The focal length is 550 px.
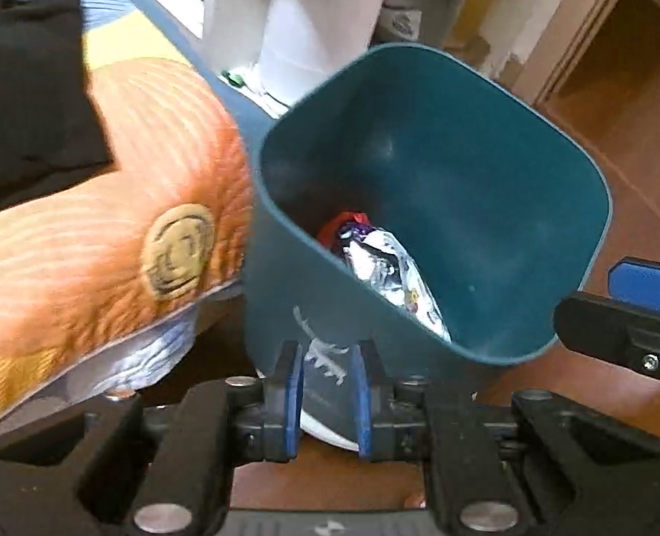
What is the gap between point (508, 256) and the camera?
1.661ft

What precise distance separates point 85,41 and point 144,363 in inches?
10.92

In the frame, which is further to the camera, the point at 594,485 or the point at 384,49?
the point at 384,49

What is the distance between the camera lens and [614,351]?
0.452 feet

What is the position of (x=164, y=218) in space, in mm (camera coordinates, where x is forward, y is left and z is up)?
(382, 117, 34)

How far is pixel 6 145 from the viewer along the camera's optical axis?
1.081 feet

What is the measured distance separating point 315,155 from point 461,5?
1.975 feet

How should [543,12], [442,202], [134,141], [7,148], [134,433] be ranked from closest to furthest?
[134,433], [7,148], [134,141], [442,202], [543,12]

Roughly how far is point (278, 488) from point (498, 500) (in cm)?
65.7

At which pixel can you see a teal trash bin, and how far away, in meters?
[482,188], 0.494 meters

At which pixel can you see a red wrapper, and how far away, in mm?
(345, 225), 566 mm

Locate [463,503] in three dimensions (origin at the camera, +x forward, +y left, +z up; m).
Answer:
(0.064, -0.016, -0.029)

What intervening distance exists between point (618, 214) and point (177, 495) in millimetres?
1154

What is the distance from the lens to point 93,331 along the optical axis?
37.2 cm

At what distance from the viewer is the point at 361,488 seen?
26.93 inches

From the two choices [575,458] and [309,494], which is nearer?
[575,458]

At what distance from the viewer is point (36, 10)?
1.274ft

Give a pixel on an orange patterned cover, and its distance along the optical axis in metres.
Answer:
[22, 247], 0.335 metres

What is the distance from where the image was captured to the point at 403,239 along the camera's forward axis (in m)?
0.586

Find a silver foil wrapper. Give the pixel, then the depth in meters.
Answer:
(390, 273), 0.549 meters

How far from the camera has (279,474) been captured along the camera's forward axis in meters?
0.675
